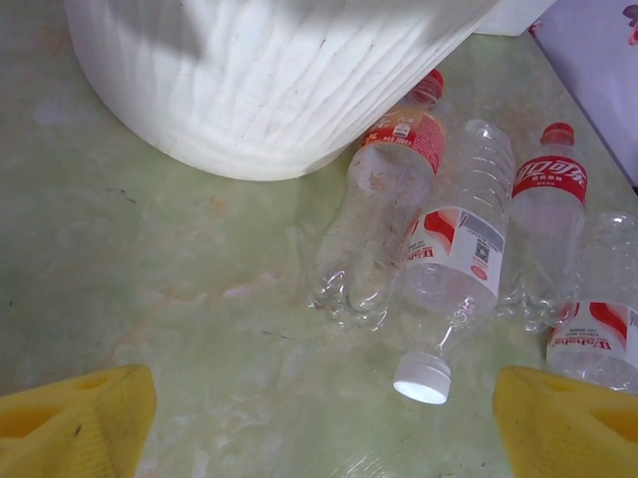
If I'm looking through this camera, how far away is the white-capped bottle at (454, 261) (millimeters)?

~243 millimeters.

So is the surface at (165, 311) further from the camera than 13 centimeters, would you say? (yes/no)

Yes.

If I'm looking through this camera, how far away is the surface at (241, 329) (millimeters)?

~232 millimeters.

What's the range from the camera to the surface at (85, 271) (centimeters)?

~21 centimeters.

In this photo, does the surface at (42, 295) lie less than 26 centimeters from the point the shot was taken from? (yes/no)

Yes.

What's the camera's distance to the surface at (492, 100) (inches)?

~18 inches.

